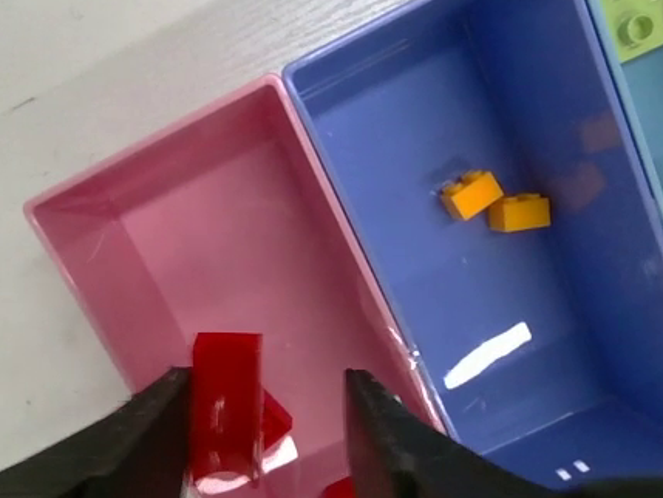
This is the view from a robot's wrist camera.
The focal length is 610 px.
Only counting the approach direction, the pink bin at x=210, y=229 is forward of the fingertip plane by 84 mm.
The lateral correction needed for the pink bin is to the left.
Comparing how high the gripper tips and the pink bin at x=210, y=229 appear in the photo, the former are lower.
